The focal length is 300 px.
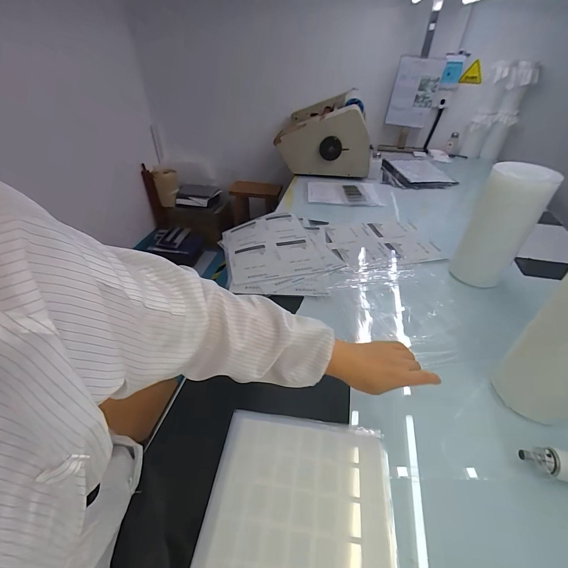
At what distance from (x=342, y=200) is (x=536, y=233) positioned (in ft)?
2.476

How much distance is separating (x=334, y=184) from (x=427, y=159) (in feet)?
2.245

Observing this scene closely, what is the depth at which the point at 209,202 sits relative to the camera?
2.275 metres

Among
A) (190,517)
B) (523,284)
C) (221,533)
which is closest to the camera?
(221,533)

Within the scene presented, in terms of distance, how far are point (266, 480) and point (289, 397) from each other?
0.414m

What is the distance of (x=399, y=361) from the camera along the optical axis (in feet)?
1.432

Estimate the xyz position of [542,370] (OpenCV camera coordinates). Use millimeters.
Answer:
(484, 161, 557)

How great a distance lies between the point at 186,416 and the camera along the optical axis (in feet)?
2.714

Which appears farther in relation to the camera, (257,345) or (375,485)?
(375,485)

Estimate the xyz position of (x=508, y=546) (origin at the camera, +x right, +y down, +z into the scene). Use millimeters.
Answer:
(285, 333, 377)

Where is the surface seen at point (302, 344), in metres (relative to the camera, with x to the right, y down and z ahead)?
(0.023, 0.077, 0.376)

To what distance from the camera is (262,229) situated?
107.8 centimetres

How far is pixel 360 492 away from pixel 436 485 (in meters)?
0.125

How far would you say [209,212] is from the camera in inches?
90.51

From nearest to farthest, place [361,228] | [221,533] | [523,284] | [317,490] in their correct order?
[221,533]
[317,490]
[523,284]
[361,228]

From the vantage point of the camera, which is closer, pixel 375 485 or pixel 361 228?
pixel 375 485

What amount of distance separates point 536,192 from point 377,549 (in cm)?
79.3

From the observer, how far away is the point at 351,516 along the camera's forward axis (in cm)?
38.8

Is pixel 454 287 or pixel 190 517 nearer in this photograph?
pixel 190 517

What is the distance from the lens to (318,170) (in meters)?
1.463

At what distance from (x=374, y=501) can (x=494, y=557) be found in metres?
0.150

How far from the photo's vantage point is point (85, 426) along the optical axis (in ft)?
0.590

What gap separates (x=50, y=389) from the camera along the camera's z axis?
0.531ft
